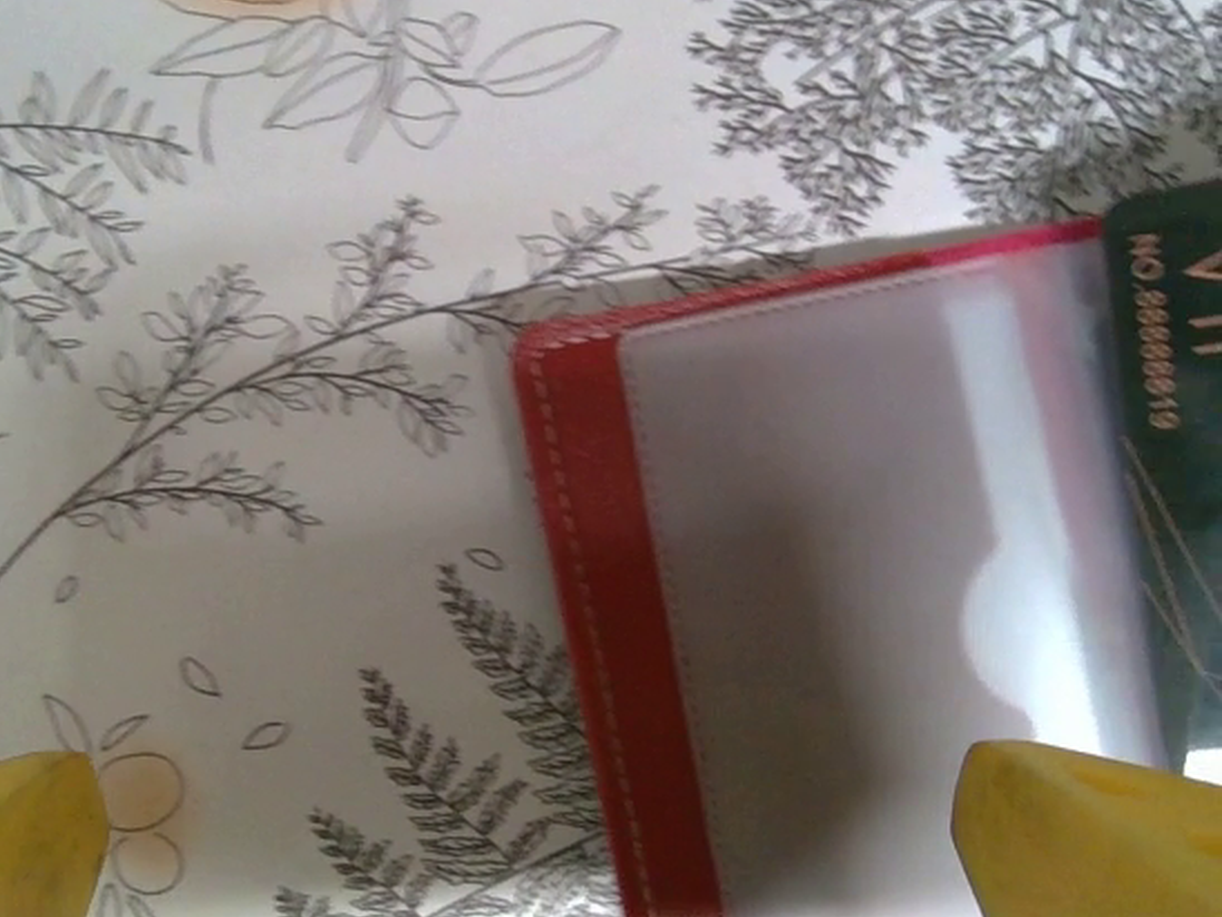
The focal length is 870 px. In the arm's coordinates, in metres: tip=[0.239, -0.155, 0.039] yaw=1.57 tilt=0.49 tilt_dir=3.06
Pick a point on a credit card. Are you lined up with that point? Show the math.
Credit card: at (1160, 237)
Where the gripper would land: (523, 722)
Error right in the image ≈ 0.085 m
Error up in the image ≈ 0.064 m
Image right, in the arm's axes = (cos(yaw), sin(yaw)) = (cos(1.57), sin(1.57)) = (0.001, 1.000)
Image up, in the arm's axes = (-sin(yaw), cos(yaw)) = (-1.000, 0.001)
Move = error right × image right + error up × image up = 0.085 × (0.001, 1.000) + 0.064 × (-1.000, 0.001) = (-0.064, 0.085) m
New position = tip + move = (0.239, -0.155) + (-0.064, 0.085) = (0.175, -0.070) m
Length of the move = √((-0.064)² + 0.085²) = 0.106 m
Lined up (within 0.02 m)? 0.106 ≥ 0.02, so no
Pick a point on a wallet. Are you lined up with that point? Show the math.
Wallet: at (832, 500)
Where the gripper would land: (523, 722)
Error right in the image ≈ 0.042 m
Error up in the image ≈ 0.030 m
Image right, in the arm's axes = (cos(yaw), sin(yaw)) = (cos(1.57), sin(1.57)) = (0.001, 1.000)
Image up, in the arm's axes = (-sin(yaw), cos(yaw)) = (-1.000, 0.001)
Move = error right × image right + error up × image up = 0.042 × (0.001, 1.000) + 0.030 × (-1.000, 0.001) = (-0.030, 0.042) m
New position = tip + move = (0.239, -0.155) + (-0.030, 0.042) = (0.209, -0.113) m
Length of the move = √((-0.030)² + 0.042²) = 0.052 m
Lined up (within 0.02 m)? 0.052 ≥ 0.02, so no
